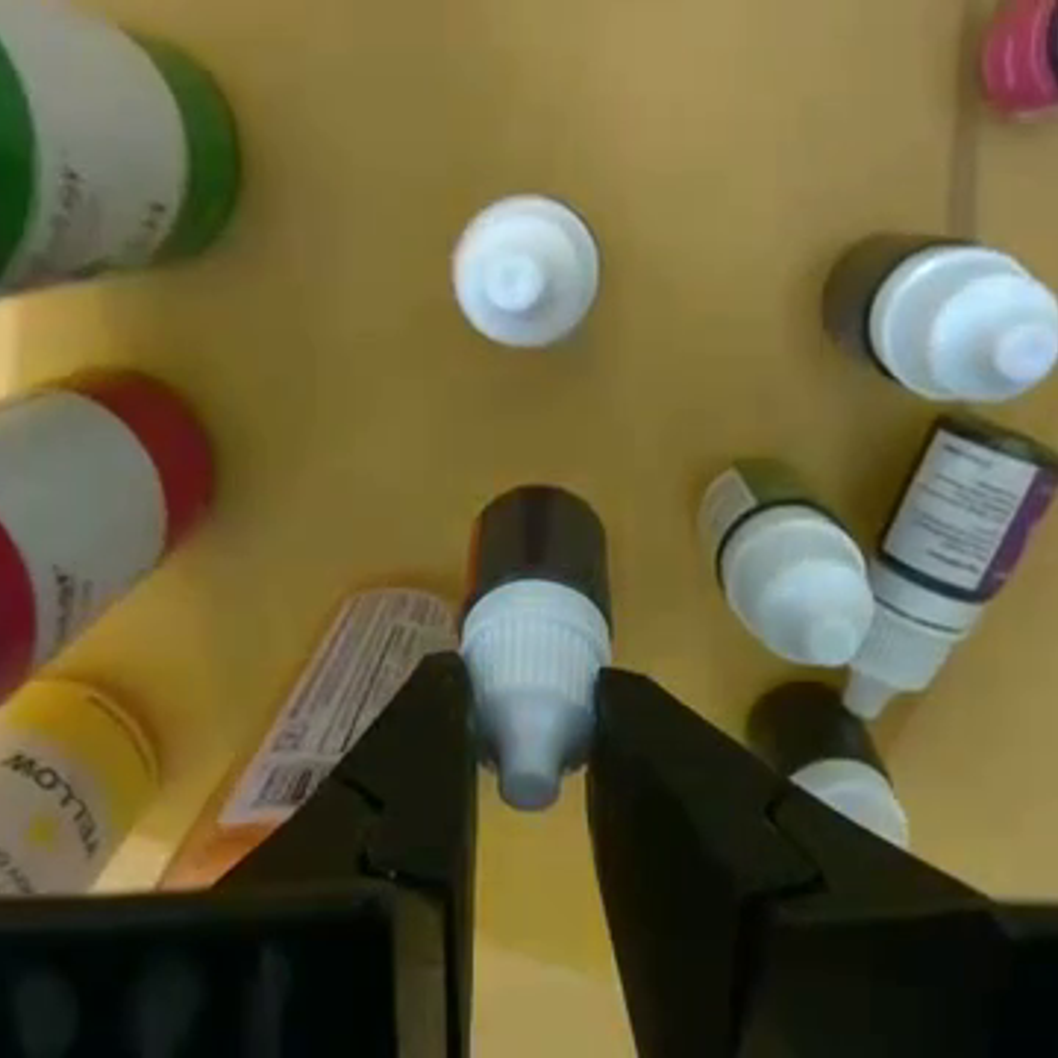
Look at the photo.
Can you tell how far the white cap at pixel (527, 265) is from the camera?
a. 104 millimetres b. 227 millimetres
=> a
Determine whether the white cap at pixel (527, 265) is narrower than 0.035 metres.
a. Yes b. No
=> a
